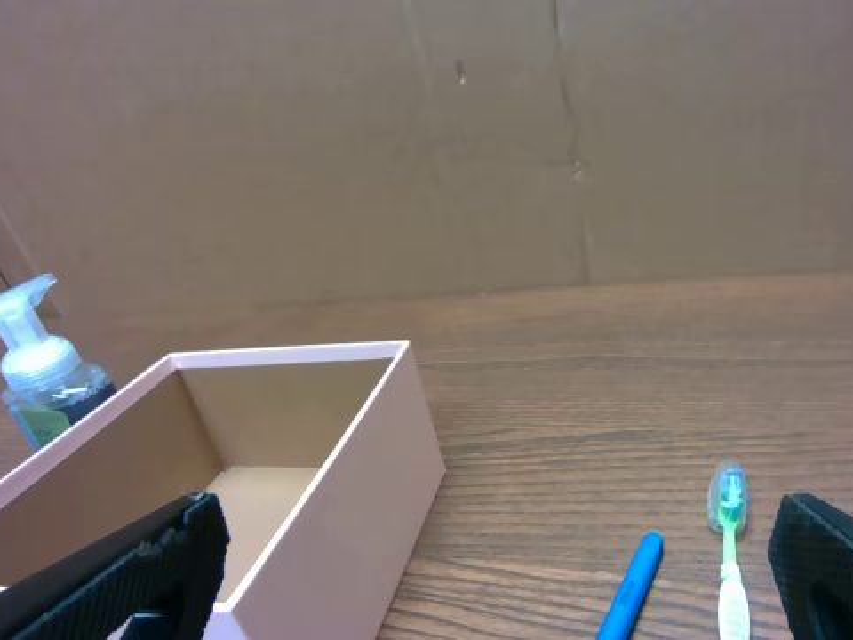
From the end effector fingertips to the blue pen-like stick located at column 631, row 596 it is 214 millimeters.
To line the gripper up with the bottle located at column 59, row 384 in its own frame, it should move 297 millimeters to the left and 133 millimeters down.
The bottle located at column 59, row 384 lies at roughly 391 millimeters from the camera.
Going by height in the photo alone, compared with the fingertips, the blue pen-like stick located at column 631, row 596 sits lower.
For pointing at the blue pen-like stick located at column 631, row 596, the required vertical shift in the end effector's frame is down.
